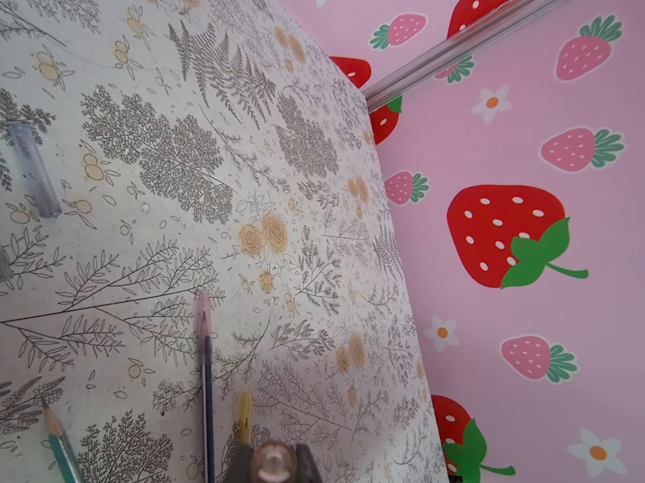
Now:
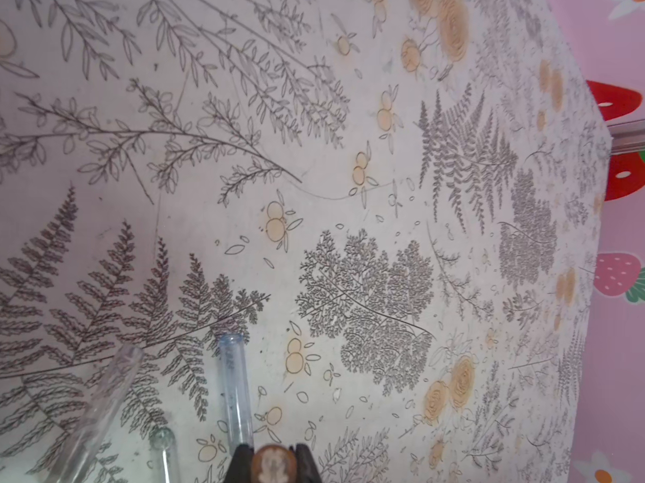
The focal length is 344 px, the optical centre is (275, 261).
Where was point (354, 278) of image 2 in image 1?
[138, 126]
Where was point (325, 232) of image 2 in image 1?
[99, 86]
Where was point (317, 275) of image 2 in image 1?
[99, 114]
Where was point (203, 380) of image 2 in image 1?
[2, 160]
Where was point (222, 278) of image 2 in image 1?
[3, 92]
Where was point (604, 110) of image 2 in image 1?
[352, 77]
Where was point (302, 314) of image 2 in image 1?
[91, 138]
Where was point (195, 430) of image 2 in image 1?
[2, 196]
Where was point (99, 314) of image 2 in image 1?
out of view
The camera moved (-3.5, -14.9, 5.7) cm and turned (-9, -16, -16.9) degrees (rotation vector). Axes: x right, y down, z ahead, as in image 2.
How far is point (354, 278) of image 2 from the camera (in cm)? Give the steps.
In image 1: (138, 126)
Lens distortion: small, but non-square pixels can throw off triangulation
Estimated depth ≈ 17.9 cm
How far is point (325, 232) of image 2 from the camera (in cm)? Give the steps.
In image 1: (99, 86)
Lens distortion: small, but non-square pixels can throw off triangulation
Estimated depth ≈ 16.4 cm
